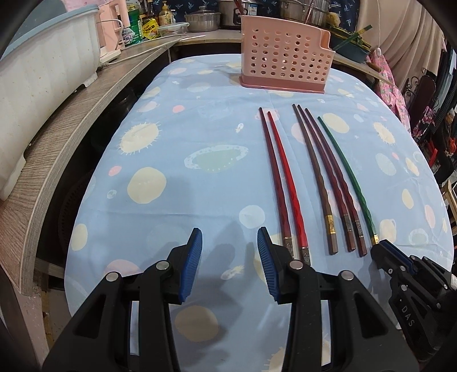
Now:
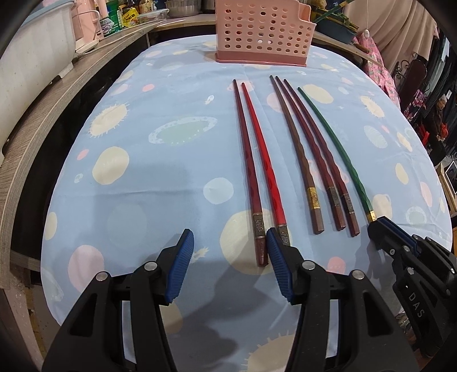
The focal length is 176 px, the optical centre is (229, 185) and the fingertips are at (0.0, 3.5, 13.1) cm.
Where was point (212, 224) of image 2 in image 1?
[246, 246]
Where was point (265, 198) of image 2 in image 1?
[291, 224]
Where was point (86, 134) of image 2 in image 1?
[116, 150]
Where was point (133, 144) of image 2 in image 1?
[168, 166]
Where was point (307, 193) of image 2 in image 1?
[325, 220]
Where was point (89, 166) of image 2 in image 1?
[123, 183]
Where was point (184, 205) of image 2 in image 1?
[222, 229]
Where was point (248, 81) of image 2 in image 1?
[274, 110]
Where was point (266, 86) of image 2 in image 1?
[289, 116]
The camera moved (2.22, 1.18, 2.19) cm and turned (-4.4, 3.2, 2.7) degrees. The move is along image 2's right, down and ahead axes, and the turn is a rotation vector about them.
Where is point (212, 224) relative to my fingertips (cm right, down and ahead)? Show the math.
Same point in image 1: (246, 246)
Lens distortion: too large to triangulate
Estimated depth ≈ 12.9 cm
Right of the camera = (x − centre x) × depth ÷ focal length = (212 − 229) × 12.9 ÷ 176 = -1.2 cm
Down from the camera = (y − centre y) × depth ÷ focal length = (224 − 185) × 12.9 ÷ 176 = 2.9 cm
From the fingertips = (right, down, depth) − fingertips = (-1.2, 2.9, 12.9) − (0.0, 3.5, 13.1) = (-1.2, -0.6, -0.2) cm
Between the fingers? yes
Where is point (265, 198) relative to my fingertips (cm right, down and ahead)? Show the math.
Same point in image 1: (291, 224)
Lens distortion: too large to triangulate
Estimated depth ≈ 14.0 cm
Right of the camera = (x − centre x) × depth ÷ focal length = (265 − 229) × 14.0 ÷ 176 = 2.9 cm
Down from the camera = (y − centre y) × depth ÷ focal length = (198 − 185) × 14.0 ÷ 176 = 1.0 cm
From the fingertips = (right, down, depth) − fingertips = (2.9, 1.0, 14.0) − (0.0, 3.5, 13.1) = (2.9, -2.5, 0.9) cm
Between the fingers? no
